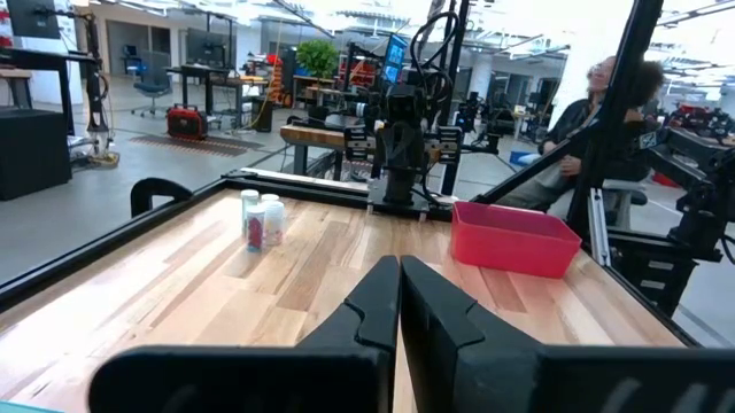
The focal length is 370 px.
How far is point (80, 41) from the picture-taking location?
3.622 m

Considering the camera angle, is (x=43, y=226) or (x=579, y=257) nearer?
(x=579, y=257)

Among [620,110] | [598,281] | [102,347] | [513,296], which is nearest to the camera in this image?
[102,347]

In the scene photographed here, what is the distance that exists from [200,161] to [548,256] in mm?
4207

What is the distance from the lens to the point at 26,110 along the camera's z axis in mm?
2782

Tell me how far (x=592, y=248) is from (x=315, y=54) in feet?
5.402

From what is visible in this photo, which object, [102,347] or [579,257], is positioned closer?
[102,347]

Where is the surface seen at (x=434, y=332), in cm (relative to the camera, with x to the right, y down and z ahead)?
(1.2, 2.4, 7.1)

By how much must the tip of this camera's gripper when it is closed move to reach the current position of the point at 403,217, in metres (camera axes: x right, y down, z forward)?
(0.059, -0.003, 0.661)

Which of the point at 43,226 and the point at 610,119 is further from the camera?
the point at 43,226

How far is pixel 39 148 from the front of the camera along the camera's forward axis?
277.0 centimetres

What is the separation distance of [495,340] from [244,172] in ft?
2.847

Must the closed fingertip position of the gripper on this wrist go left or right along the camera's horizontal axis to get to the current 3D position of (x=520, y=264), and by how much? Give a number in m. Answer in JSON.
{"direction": "right", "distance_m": 0.226}

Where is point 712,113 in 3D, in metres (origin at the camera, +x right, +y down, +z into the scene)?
(3.524, -0.993, 3.788)

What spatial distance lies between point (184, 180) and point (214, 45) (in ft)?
6.511

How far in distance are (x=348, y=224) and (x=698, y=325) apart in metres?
2.341

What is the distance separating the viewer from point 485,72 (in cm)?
418.2

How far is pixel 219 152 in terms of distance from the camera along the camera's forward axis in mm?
4634

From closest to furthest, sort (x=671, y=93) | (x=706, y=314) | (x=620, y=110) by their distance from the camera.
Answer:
(x=620, y=110) → (x=706, y=314) → (x=671, y=93)

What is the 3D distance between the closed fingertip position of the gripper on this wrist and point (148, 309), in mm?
380

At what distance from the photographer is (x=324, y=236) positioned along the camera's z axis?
626 millimetres

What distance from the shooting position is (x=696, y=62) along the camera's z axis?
3814 millimetres

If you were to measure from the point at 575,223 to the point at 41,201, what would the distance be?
3.381m

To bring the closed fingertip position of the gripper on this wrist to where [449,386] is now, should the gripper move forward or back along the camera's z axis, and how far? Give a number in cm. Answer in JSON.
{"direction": "back", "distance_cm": 4.5}

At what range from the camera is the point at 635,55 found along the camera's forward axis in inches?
25.44

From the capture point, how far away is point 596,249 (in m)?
0.689

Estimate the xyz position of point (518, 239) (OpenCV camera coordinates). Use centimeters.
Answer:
(22.6, 4.5, 56.5)
